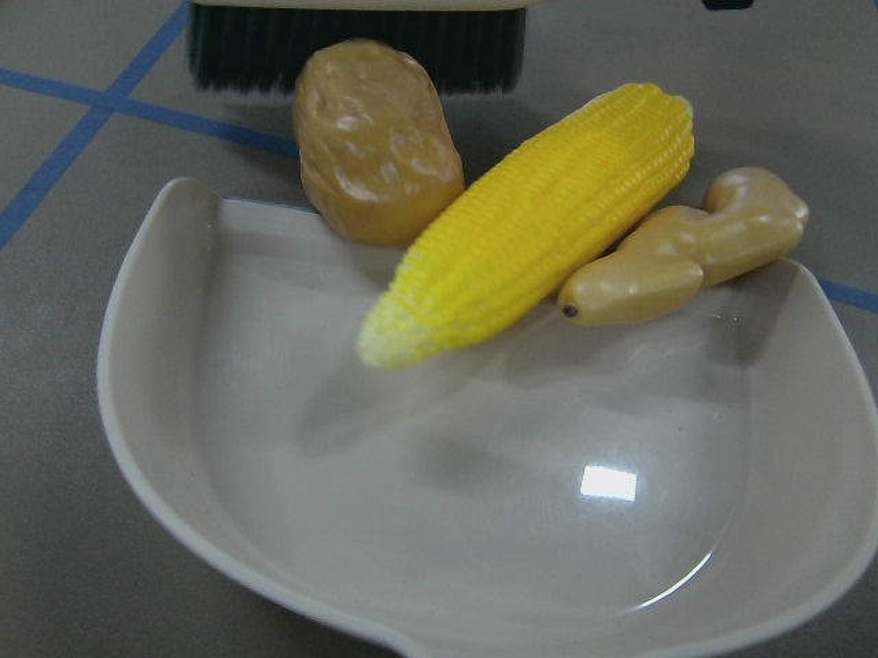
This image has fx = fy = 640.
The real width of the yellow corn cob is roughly 4.6 cm.
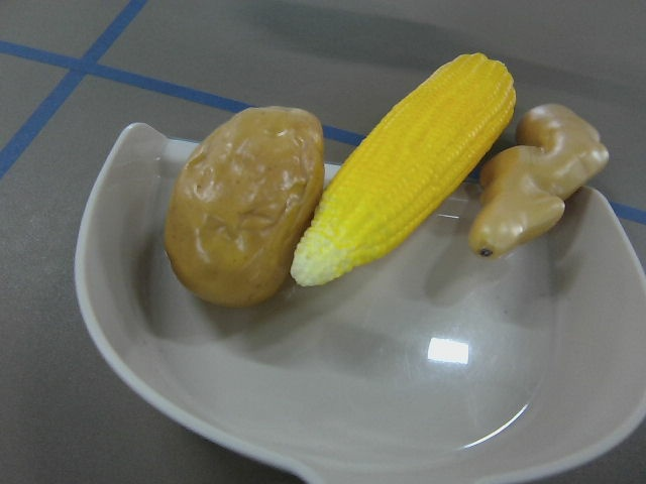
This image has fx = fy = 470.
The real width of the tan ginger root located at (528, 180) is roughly 4.5 cm.
